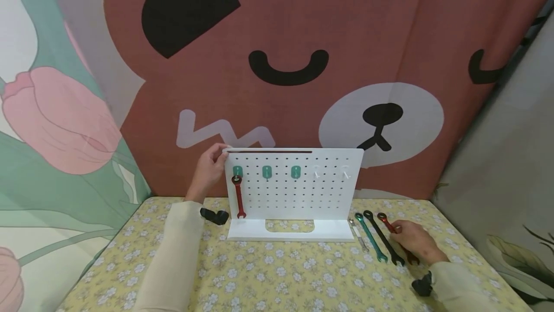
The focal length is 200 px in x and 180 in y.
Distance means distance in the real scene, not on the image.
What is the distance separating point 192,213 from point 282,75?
1.301 ft

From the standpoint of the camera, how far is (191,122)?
578mm

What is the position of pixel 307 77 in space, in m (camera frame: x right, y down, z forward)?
(0.080, -0.214, 0.500)

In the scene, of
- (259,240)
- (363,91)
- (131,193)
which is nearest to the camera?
(363,91)

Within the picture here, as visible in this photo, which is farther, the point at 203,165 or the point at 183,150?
the point at 183,150

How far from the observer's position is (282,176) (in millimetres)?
562

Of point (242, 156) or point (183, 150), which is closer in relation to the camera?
point (242, 156)

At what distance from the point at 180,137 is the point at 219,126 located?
5.00 inches

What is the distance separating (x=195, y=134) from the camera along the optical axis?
60.1 centimetres

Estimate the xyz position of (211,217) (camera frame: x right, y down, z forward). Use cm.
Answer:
(-13.0, 13.7, 41.5)

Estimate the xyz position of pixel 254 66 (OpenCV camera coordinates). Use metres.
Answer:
(-0.048, -0.234, 0.483)

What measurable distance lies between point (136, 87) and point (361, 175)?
73.2 cm

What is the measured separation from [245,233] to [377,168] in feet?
1.60

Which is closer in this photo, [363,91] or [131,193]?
[363,91]

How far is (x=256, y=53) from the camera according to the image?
467mm

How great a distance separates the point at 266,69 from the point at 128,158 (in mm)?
517

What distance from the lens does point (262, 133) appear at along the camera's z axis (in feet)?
1.91

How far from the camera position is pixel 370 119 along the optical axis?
1.838 feet

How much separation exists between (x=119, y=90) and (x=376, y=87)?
2.179 ft

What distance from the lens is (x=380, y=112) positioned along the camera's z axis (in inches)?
21.61

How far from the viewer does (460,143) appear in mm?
629

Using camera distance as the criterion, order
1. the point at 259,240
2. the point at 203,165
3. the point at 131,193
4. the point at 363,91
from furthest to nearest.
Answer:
the point at 131,193, the point at 259,240, the point at 363,91, the point at 203,165

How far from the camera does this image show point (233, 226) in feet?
2.04
